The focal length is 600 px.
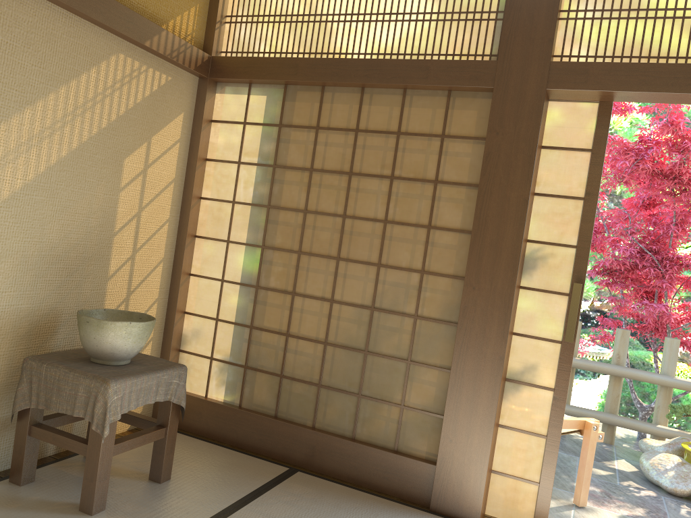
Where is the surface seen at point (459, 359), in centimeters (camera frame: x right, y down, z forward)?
(59, 52, 309)

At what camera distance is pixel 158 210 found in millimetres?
3624

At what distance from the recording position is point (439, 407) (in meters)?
3.22

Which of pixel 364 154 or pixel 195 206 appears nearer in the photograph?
pixel 364 154

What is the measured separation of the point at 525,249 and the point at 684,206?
327 centimetres

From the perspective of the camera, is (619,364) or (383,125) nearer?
(383,125)

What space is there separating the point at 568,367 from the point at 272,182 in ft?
6.49

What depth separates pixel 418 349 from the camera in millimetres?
3277

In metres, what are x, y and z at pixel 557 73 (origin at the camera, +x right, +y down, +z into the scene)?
(1.05, -0.92, 2.96)

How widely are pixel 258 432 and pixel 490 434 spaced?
1386 millimetres

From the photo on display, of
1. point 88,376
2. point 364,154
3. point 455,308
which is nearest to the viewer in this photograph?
point 88,376

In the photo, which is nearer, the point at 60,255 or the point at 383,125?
the point at 60,255

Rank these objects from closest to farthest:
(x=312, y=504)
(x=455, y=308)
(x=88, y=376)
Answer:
(x=88, y=376) → (x=312, y=504) → (x=455, y=308)

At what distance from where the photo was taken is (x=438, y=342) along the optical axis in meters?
3.23

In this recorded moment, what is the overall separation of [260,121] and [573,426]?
2.73 meters

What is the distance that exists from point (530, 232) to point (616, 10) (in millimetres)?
1160

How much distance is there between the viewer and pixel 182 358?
388 cm

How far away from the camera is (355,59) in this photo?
3.38m

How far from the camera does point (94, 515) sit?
8.46 ft

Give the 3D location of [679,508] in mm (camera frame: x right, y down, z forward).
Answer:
(2226, 1663, 3991)

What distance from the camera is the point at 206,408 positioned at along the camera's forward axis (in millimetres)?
3740

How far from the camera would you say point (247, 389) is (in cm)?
369

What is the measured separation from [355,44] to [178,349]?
86.7 inches
